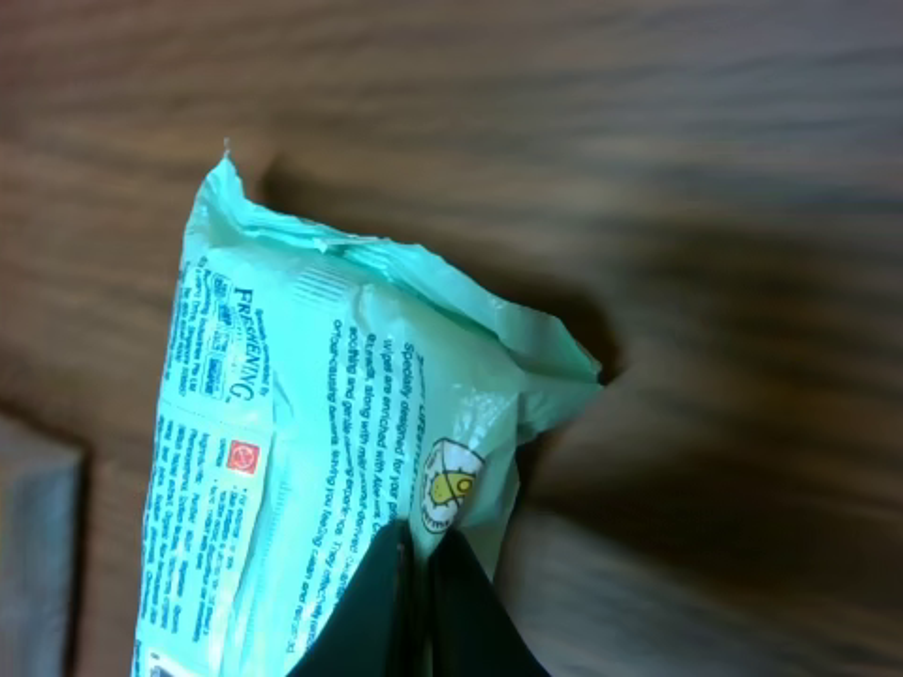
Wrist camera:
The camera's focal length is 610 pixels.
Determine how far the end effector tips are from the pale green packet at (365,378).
~3.1 cm.
